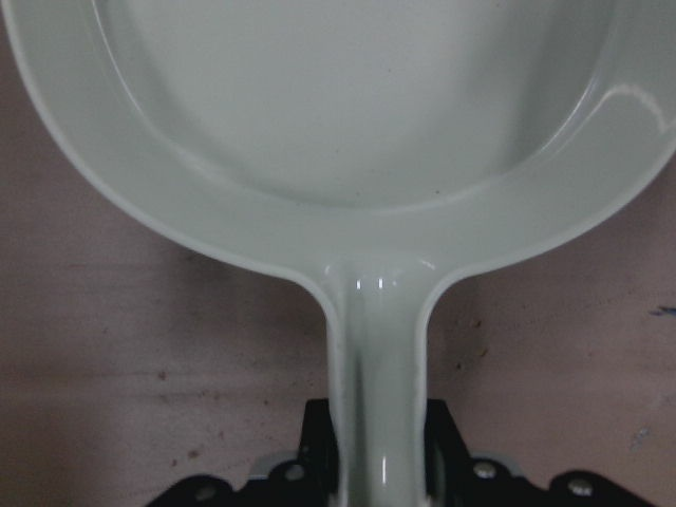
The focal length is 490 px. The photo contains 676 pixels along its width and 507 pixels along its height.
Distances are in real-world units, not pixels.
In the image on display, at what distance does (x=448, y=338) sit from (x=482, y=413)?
0.041 meters

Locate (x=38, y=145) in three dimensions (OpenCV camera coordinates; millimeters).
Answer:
(-124, -45, 202)

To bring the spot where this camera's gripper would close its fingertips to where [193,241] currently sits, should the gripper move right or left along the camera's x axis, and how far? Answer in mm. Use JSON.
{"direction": "left", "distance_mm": 54}

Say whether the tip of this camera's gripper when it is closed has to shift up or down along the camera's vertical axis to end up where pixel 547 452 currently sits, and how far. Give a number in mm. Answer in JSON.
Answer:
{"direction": "down", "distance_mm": 37}

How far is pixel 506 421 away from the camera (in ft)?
0.756

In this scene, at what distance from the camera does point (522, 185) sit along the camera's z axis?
18.5cm

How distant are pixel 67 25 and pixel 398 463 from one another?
0.174 metres

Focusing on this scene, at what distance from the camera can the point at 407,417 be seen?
14.4 centimetres

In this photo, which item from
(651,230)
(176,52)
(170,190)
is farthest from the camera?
(651,230)

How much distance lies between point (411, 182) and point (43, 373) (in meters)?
0.182

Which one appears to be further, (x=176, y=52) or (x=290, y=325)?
(x=290, y=325)

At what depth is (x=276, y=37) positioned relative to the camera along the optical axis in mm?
190

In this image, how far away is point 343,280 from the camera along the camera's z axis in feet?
0.502

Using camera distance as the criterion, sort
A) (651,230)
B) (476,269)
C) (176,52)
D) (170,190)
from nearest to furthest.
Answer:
(476,269), (170,190), (176,52), (651,230)

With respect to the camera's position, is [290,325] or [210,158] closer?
[210,158]

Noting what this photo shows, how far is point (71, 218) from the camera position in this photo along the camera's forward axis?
20.7cm

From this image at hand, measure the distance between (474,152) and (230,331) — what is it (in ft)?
0.424

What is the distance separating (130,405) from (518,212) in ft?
0.607

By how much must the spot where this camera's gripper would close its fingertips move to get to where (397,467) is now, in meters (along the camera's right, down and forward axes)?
(0.005, 0.005, -0.017)

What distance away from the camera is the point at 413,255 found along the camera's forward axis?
159 mm

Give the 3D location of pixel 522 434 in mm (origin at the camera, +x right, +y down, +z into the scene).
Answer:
(86, 86, 232)

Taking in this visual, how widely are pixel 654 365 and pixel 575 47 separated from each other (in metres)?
0.149

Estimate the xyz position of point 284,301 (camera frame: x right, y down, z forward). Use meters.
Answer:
(-0.025, 0.021, 0.217)

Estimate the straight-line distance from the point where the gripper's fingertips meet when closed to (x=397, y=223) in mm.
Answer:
74

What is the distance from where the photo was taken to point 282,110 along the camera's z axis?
0.196 m

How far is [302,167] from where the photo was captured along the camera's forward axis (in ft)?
0.655
